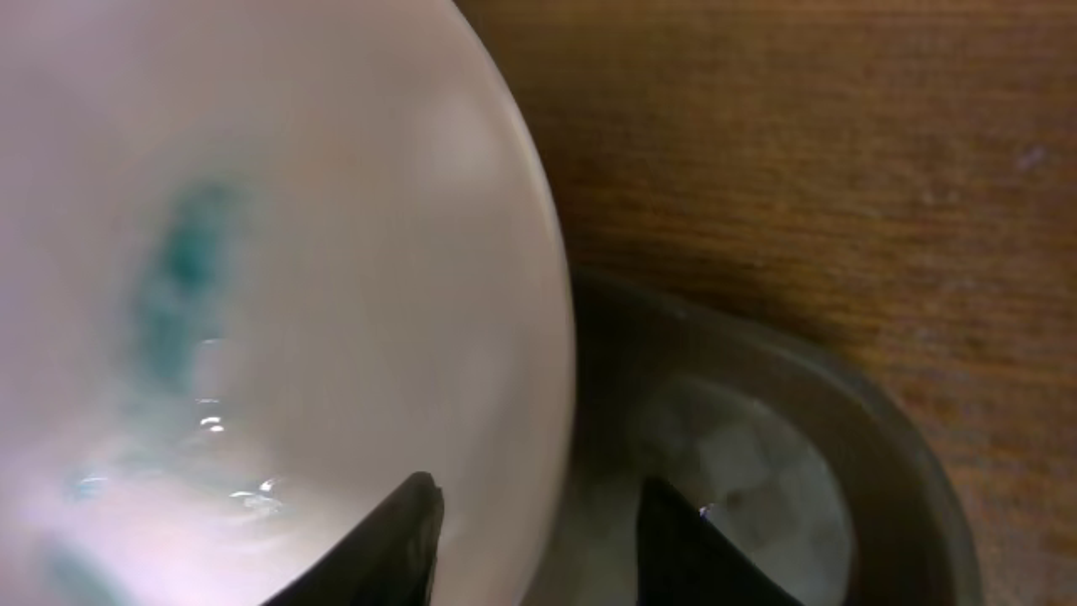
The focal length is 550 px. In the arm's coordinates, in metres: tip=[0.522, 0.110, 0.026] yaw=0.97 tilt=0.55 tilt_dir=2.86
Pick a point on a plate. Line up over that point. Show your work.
Plate: pixel (253, 255)
Spot straight below the gripper: (564, 458)
Error right in the image ≈ -0.086 m
Error up in the image ≈ 0.051 m
Image right, in the arm's axes = (cos(yaw), sin(yaw)) = (cos(0.97), sin(0.97)) = (0.565, 0.825)
Image up, in the arm's axes = (-sin(yaw), cos(yaw)) = (-0.825, 0.565)
Move = error right * image right + error up * image up = -0.086 * (0.565, 0.825) + 0.051 * (-0.825, 0.565) = (-0.091, -0.042) m
Goal = tip + move = (0.522, 0.110) + (-0.091, -0.042) = (0.431, 0.068) m
Length of the move = sqrt((-0.091)^2 + (-0.042)^2) = 0.100 m
Lined up before moving (within 0.02 m)? 0.100 >= 0.02, so no
